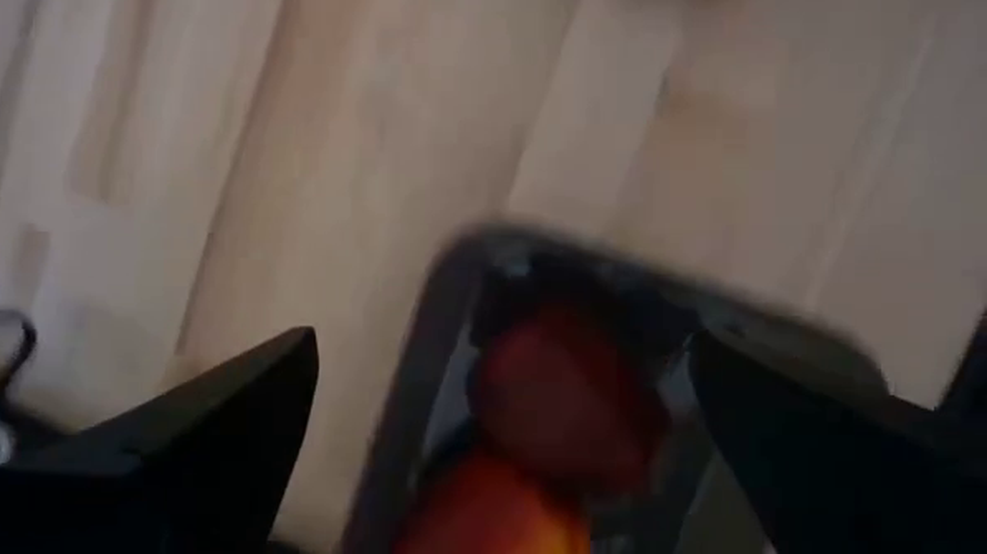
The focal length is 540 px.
the dark grey basket at (424, 339) distance from viewpoint	26.8 centimetres
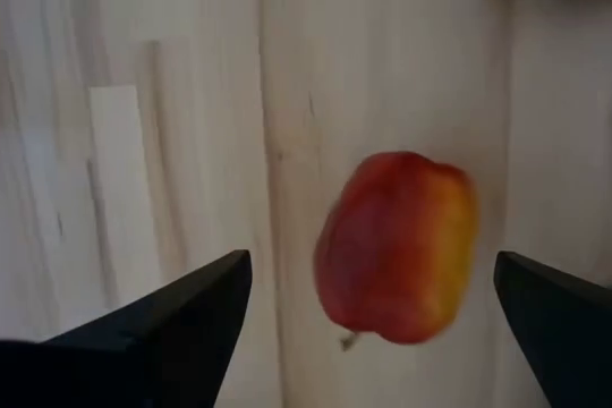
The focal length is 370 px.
the red-yellow apple at (399, 249) distance from viewpoint	15.9 centimetres
